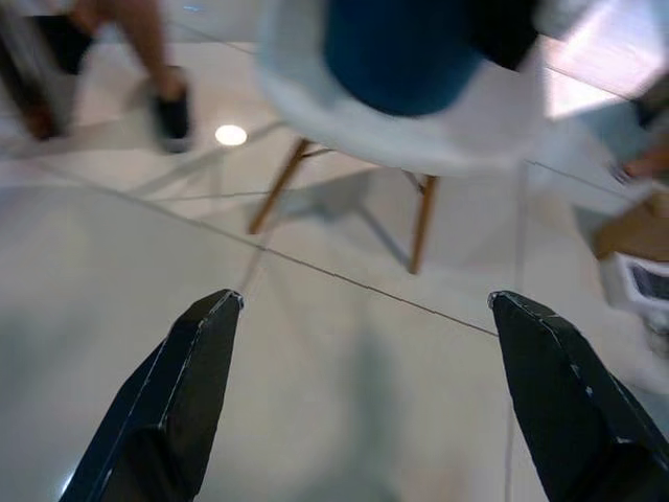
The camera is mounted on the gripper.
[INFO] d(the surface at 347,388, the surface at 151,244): 461 millimeters
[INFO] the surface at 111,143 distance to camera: 894 millimeters
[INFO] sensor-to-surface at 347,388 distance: 775 millimeters
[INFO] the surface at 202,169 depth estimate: 913 millimeters
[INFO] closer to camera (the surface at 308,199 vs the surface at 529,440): The surface at 529,440
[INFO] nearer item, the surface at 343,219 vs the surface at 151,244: The surface at 151,244
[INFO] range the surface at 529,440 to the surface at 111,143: 997 millimeters
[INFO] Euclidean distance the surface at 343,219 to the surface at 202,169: 321 millimeters
